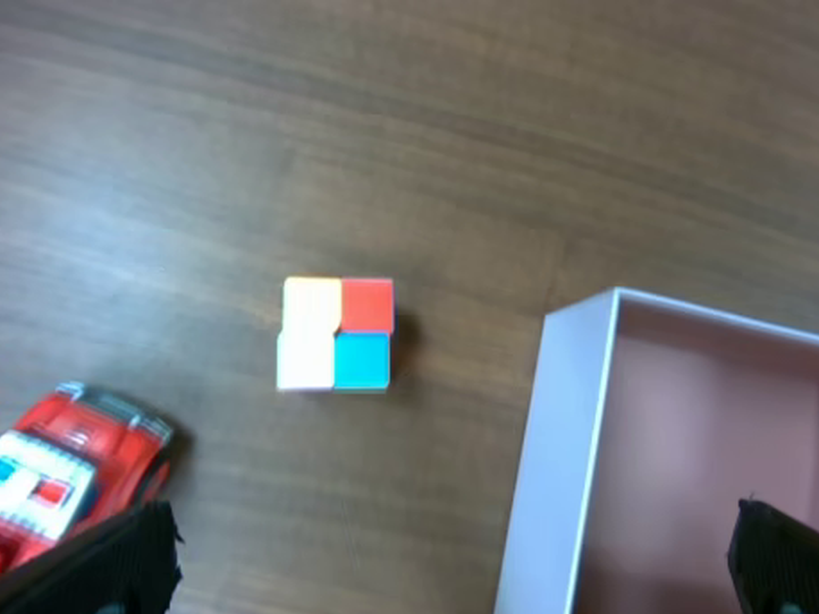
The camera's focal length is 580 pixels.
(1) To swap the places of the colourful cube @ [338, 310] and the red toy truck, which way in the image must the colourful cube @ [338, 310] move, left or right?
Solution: left
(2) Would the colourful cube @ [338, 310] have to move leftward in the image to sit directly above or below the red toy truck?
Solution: yes
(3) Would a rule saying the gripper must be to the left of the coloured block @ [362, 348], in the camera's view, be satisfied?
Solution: no
